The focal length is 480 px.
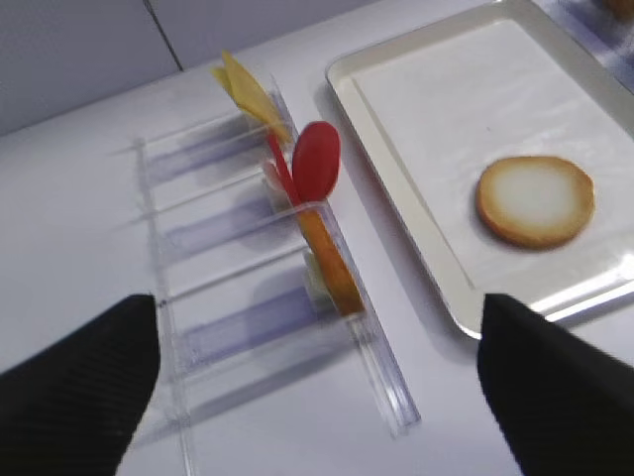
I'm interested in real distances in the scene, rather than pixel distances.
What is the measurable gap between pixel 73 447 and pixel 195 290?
0.38 metres

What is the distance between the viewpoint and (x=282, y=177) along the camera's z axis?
43.2cm

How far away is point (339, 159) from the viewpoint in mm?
429

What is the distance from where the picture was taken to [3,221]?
550mm

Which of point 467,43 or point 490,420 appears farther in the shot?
point 467,43

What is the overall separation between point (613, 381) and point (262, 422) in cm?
34.6

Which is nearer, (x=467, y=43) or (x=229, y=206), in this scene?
(x=229, y=206)

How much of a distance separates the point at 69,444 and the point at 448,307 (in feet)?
1.11

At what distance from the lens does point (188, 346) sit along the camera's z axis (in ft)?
1.41

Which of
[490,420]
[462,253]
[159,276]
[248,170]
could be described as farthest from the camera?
[248,170]

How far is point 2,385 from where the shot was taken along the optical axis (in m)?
0.08

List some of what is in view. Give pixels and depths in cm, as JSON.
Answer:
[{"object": "desk", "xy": [80, 198], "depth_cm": 54.7}]

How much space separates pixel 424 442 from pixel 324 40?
46.8cm

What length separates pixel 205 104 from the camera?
591 mm

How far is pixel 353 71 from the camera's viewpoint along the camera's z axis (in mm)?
569

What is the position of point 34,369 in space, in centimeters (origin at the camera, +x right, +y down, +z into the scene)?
(-4.7, 2.6, 8.1)

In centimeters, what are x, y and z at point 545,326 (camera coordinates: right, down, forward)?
(4.6, 2.2, 9.8)

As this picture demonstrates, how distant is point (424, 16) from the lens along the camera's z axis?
600mm
